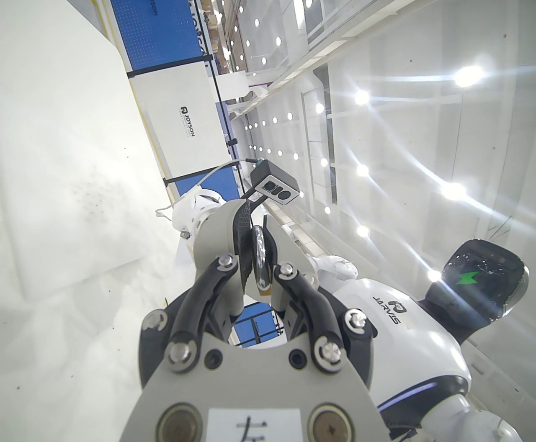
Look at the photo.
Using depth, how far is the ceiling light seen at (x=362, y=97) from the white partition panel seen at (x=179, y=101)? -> 342.0 centimetres
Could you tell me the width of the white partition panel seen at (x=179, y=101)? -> 95.7 centimetres
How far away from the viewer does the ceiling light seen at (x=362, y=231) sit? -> 492.2 centimetres
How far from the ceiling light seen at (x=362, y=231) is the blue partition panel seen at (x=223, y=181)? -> 365.3 centimetres
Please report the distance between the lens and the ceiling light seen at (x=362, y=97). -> 382.2 centimetres
